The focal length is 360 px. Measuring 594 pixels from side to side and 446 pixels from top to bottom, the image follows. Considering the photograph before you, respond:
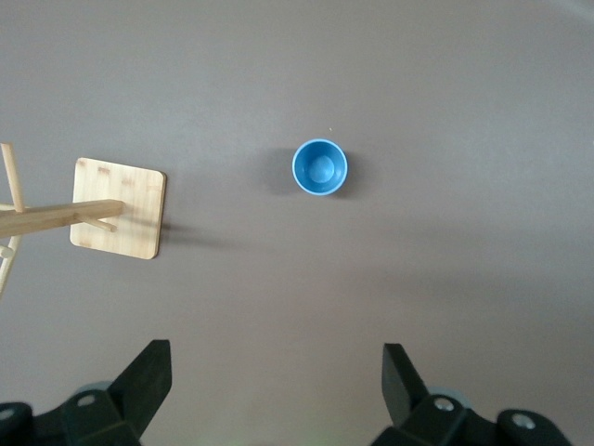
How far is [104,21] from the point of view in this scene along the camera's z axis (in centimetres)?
60.6

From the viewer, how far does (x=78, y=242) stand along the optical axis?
65.2 centimetres

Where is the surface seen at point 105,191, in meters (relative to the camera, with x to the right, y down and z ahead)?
(-0.346, -0.063, 0.636)

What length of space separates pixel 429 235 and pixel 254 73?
406 mm

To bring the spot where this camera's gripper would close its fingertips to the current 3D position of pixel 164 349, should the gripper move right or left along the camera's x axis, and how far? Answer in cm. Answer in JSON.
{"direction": "left", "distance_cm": 4.5}

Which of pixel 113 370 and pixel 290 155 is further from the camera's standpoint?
pixel 113 370

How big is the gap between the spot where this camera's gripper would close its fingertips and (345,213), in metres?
0.478

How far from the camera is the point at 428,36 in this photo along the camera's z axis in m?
0.580

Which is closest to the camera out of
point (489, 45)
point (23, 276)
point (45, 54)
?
point (489, 45)

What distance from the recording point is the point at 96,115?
628mm

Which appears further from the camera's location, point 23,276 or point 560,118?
point 23,276

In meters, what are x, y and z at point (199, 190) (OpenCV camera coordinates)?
(-0.178, -0.065, 0.635)

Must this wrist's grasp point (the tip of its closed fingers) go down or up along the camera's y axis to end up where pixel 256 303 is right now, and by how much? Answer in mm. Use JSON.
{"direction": "down", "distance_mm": 77}

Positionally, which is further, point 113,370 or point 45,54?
point 113,370

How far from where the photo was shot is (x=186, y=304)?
66.5 centimetres

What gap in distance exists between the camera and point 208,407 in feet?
2.265

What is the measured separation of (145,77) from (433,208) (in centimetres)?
54.5

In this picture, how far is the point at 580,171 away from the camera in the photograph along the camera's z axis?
59.4 centimetres

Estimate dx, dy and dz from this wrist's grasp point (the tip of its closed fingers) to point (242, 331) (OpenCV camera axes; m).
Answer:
(-0.096, 0.130, 0.501)

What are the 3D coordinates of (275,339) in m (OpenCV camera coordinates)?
(-0.046, 0.208, 0.663)

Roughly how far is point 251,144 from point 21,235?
13.77 inches

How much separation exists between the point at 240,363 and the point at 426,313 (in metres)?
0.354

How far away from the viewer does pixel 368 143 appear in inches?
23.94

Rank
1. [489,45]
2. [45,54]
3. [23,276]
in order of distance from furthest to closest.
[23,276] → [45,54] → [489,45]

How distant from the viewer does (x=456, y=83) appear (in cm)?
58.7

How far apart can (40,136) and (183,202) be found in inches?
11.16

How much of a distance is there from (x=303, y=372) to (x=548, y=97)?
633 mm
